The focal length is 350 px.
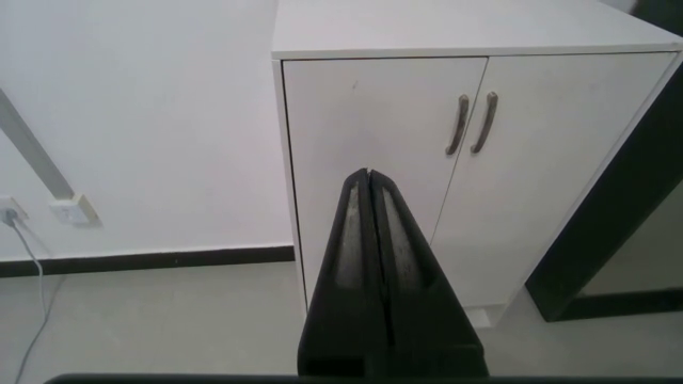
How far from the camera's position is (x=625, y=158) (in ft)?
2.567

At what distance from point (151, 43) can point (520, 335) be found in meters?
1.274

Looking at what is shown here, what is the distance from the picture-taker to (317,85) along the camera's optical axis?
46.6 cm

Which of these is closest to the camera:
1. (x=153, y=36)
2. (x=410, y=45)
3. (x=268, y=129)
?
(x=410, y=45)

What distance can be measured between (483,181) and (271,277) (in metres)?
0.802

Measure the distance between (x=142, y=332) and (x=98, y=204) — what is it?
1.336 ft

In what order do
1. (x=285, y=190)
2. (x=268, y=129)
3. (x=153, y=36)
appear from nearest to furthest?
(x=153, y=36)
(x=268, y=129)
(x=285, y=190)

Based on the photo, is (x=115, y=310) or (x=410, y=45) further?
(x=115, y=310)

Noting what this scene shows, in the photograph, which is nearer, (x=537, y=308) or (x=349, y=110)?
(x=349, y=110)

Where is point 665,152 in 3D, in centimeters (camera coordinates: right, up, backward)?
(67.0, 8.9, -69.9)

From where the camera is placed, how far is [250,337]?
3.460 ft

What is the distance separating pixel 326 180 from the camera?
1.923 feet

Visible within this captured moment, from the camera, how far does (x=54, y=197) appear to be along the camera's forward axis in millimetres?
937

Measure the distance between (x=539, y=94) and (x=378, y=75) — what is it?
0.820 ft

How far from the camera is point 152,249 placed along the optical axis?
1.149 metres

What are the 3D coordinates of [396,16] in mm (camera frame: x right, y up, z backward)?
(88, 267, -517)

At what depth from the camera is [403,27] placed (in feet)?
1.603

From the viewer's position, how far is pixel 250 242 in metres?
1.165

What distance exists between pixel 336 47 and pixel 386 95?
0.098 m

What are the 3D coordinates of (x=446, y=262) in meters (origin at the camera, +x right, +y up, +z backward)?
(0.252, -0.155, -0.804)

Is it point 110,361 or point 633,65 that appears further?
point 110,361

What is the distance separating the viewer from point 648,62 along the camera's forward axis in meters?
0.492

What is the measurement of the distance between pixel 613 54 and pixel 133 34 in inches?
32.93
